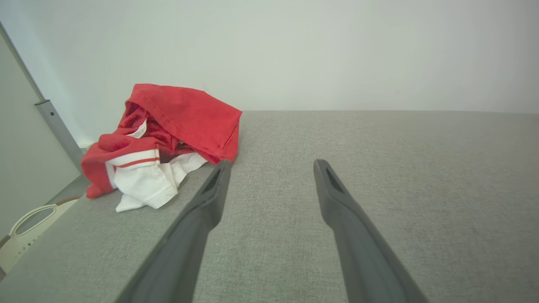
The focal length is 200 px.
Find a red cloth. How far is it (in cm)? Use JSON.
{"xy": [188, 117], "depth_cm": 28.9}
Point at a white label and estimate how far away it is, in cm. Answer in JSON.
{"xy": [139, 133], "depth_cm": 25.9}
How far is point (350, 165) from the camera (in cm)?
27.5
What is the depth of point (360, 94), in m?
0.605
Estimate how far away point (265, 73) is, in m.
0.607
